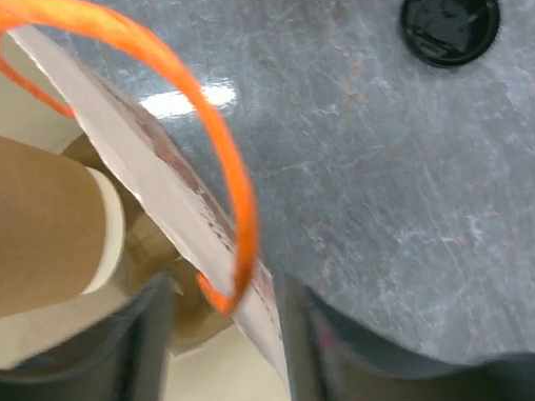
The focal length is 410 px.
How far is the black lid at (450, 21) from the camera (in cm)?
36.0
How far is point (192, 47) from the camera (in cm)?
40.1
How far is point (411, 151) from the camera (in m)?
0.399
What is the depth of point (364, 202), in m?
0.404
